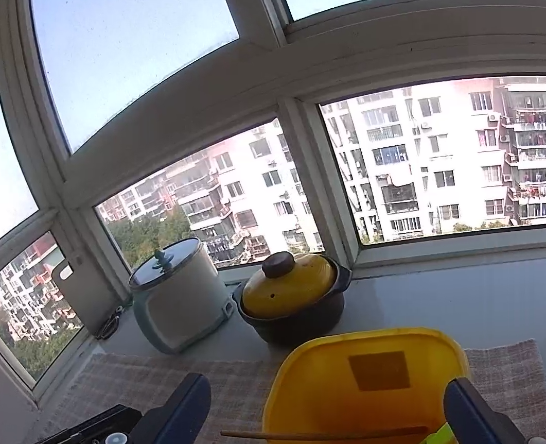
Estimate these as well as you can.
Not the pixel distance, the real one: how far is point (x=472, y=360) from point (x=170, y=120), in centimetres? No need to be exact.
Roughly 62 centimetres in a straight line.
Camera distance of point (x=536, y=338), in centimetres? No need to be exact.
I'd say 27 centimetres.
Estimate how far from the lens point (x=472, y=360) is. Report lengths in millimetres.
Approximately 292 millimetres.
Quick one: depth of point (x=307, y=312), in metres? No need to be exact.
Point (x=307, y=312) sits about 0.41 metres away.
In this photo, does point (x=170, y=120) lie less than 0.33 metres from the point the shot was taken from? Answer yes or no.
No
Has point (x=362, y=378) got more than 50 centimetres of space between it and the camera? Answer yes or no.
No
